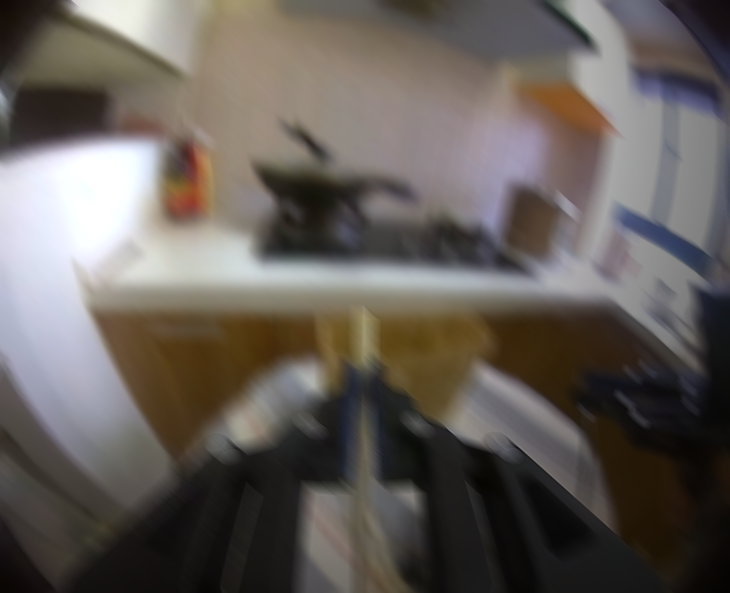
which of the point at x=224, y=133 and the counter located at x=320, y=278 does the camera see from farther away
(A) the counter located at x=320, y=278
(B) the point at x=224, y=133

(B) the point at x=224, y=133

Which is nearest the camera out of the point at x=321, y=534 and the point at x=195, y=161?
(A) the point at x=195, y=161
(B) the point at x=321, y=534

(B) the point at x=321, y=534

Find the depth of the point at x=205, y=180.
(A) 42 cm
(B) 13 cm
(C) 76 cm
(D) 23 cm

(C) 76 cm

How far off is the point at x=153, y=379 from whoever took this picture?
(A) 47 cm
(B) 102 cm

(A) 47 cm

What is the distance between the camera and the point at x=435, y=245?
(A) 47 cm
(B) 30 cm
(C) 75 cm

(C) 75 cm

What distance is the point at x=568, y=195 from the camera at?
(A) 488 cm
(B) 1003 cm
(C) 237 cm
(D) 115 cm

(D) 115 cm

